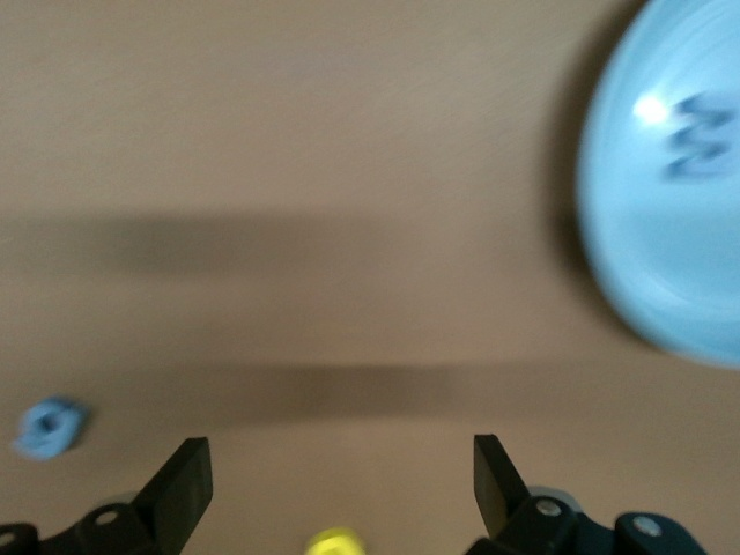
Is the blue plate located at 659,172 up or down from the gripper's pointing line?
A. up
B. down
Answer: A.
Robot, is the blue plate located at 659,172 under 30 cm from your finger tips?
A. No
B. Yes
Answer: B.
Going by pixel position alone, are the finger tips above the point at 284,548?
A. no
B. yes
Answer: B.
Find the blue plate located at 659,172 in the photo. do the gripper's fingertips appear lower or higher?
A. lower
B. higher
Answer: A.
